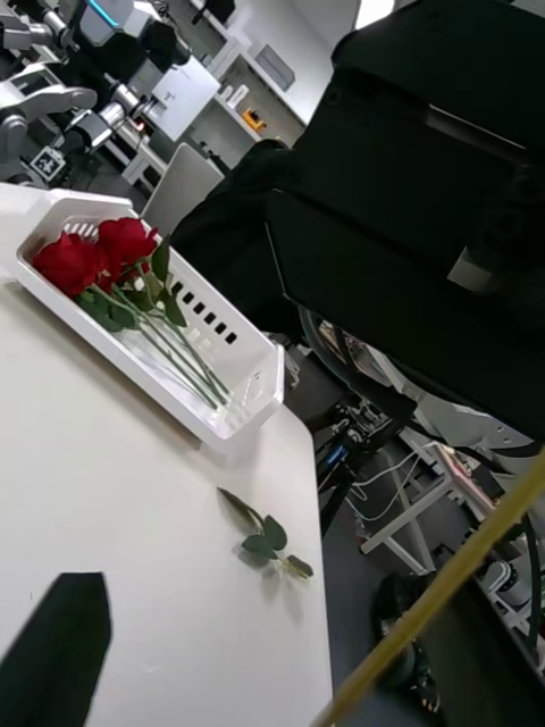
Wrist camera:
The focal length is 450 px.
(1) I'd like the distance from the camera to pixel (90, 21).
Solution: 168.7 cm
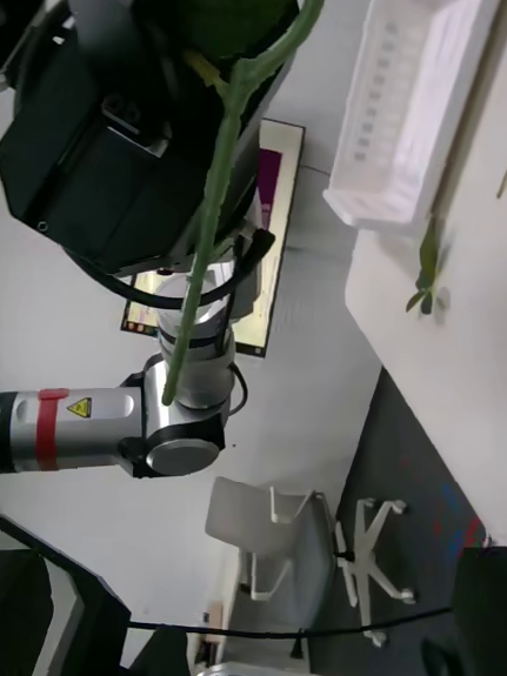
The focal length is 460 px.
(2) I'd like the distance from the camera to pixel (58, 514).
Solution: 322.8 cm
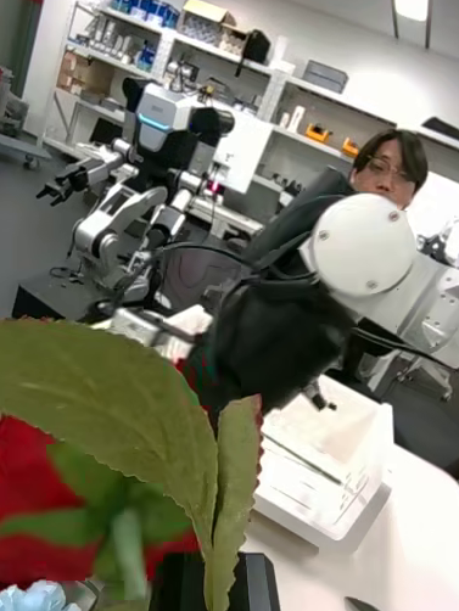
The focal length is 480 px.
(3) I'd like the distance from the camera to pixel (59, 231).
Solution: 378.4 cm
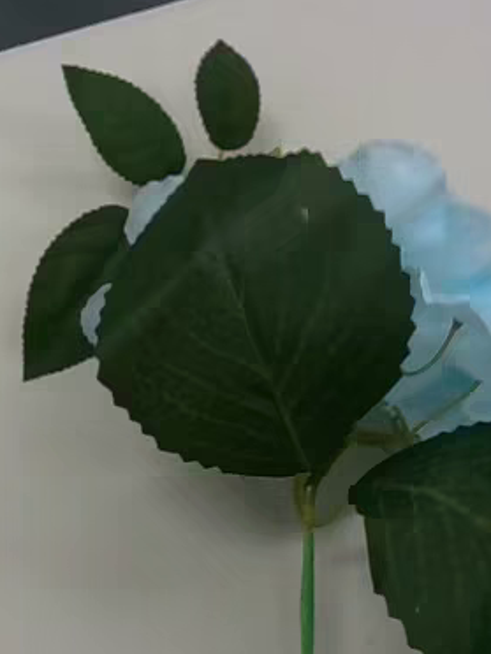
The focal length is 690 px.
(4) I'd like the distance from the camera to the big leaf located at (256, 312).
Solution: 16.9 cm
